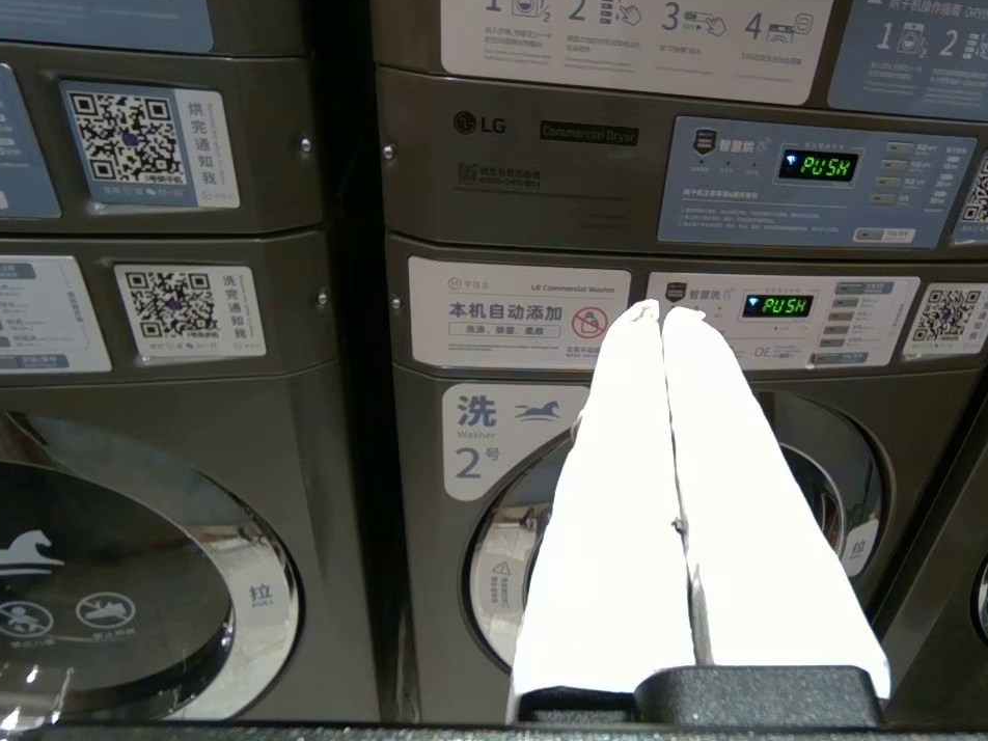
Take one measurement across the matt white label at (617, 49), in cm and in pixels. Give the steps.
Actual size ≈ 28.5 cm
Opposite edges: (441, 49), (820, 49)
Size in pixels = 820 - 441 = 379 px
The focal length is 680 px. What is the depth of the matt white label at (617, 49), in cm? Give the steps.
Distance = focal length · actual size / size in pixels = 680 · 28.5 / 379 = 51.1 cm
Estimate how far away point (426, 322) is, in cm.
60.6
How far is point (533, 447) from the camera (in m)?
0.699
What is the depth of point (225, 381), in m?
0.609
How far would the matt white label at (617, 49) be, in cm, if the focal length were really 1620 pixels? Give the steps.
Distance = focal length · actual size / size in pixels = 1620 · 28.5 / 379 = 121.8 cm
